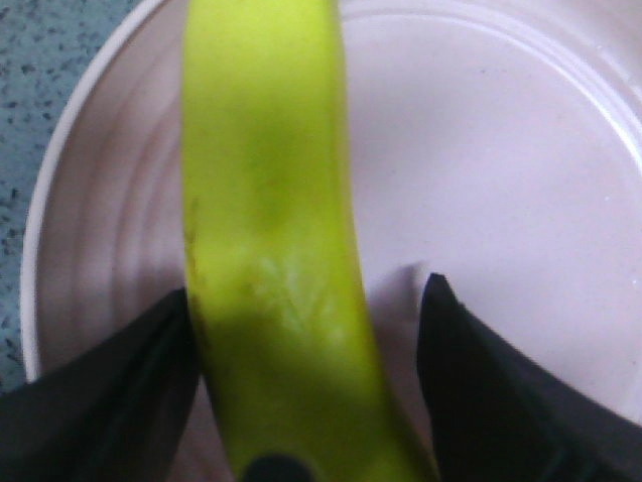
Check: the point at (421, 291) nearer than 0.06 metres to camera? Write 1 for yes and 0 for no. 0
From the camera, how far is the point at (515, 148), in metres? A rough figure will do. 0.15 metres
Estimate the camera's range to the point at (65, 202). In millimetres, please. 112 millimetres
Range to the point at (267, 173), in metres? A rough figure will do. 0.10 metres
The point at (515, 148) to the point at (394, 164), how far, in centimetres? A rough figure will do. 4 centimetres
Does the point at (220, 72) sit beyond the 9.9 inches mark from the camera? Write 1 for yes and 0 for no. 0
